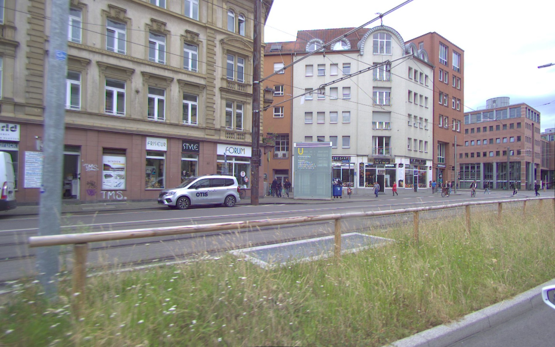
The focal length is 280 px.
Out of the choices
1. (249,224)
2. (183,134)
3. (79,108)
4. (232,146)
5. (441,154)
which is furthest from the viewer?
(441,154)

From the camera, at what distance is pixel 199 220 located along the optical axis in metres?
9.71

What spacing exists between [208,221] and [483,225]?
7.98 meters

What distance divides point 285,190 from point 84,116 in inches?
577

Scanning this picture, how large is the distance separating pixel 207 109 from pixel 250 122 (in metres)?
3.58

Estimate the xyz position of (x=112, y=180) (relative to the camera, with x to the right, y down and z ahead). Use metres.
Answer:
(-10.00, 0.27, 17.01)

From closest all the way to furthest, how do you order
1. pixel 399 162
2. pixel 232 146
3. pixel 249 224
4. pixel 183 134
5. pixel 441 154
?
pixel 249 224 < pixel 183 134 < pixel 232 146 < pixel 399 162 < pixel 441 154

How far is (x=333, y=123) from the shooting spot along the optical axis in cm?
3575

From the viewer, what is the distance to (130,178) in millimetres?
17371

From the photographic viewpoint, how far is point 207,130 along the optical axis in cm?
2031

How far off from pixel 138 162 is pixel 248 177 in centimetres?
812

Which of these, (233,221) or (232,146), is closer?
(233,221)

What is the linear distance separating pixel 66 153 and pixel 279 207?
50.8 ft

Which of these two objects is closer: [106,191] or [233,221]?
[233,221]

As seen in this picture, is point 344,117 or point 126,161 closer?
point 126,161

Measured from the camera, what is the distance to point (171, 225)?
28.4 feet

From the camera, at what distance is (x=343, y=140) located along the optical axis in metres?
36.1

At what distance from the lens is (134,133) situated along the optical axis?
57.4ft

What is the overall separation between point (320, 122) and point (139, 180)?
2389cm

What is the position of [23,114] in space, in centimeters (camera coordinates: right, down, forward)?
(-1299, -298, 1445)

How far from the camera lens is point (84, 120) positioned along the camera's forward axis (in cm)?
1599

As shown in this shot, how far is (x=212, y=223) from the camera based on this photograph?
30.5 feet

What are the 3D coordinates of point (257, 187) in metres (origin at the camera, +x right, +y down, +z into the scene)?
(-1.41, 0.73, 18.46)
